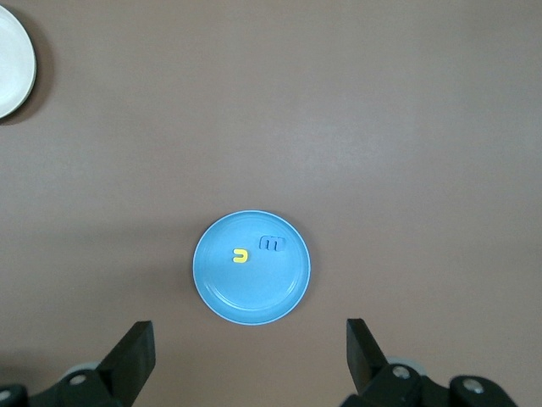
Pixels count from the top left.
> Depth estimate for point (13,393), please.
Looking through the camera, point (13,393) is about 9.7 cm away.
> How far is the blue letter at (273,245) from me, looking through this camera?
The blue letter at (273,245) sits 56.6 cm from the camera.
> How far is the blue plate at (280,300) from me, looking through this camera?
The blue plate at (280,300) is at a depth of 57.1 cm.
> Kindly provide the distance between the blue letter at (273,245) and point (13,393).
The actual distance between the blue letter at (273,245) and point (13,393) is close to 47.6 cm.
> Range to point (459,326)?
From the lens, point (459,326) is about 58.6 cm away.
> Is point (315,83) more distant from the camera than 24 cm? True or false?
true
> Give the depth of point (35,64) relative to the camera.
As far as I can tell, point (35,64) is 53.0 cm from the camera.
